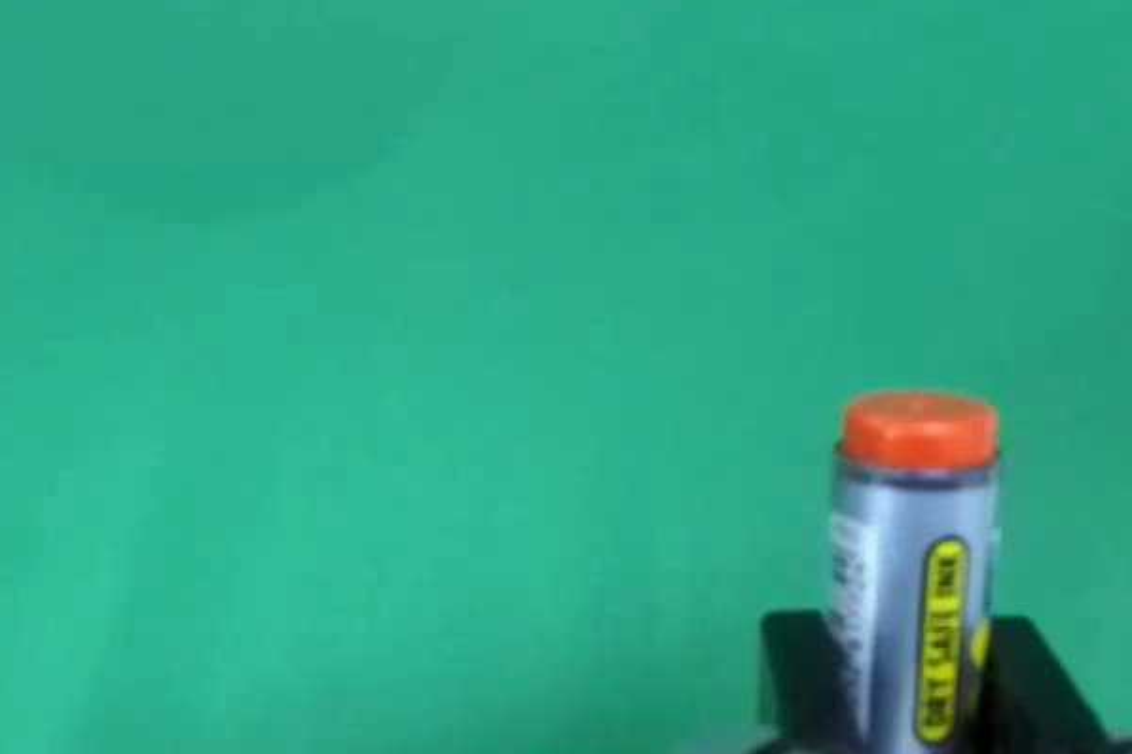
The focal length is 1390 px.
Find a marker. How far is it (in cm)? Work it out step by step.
Position in the image: (916, 449)
Endpoints: (835, 636), (984, 643)
Size in the image = √((984 − 835)² + (643 − 636)²) = 149 px
True size ≈ 1.7 cm
Depth = focal length × true size ÷ size in the image = 1390 × 1.7 ÷ 149 = 15.9 cm
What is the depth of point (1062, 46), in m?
0.371
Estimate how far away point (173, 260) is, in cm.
37.7
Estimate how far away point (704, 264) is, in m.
0.363
